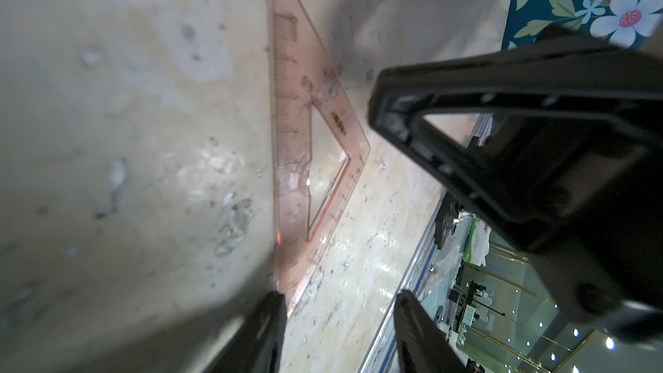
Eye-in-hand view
Q1. Quick one: is the ruler leftward of the tool tip? Return a boolean.
A1. True

Q2. In the camera's picture, would you move the gripper up or down to point at the ruler?
A2. Up

